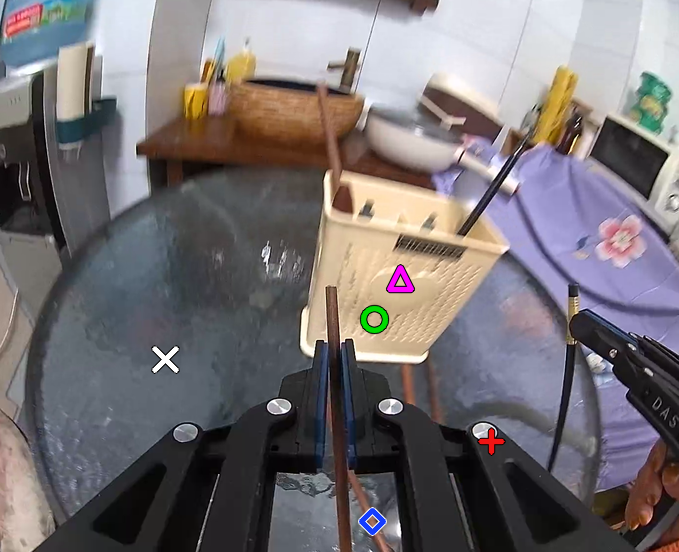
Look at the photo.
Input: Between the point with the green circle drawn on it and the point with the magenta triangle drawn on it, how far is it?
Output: About 2.1 inches
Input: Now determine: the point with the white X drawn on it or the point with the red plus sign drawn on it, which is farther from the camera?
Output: The point with the white X drawn on it
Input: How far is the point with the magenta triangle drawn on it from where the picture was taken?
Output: About 8.6 inches
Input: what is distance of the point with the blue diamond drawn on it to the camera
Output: About 6.8 inches
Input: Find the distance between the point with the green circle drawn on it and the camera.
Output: About 10.0 inches
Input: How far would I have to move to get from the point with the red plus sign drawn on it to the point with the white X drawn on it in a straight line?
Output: About 10.7 inches
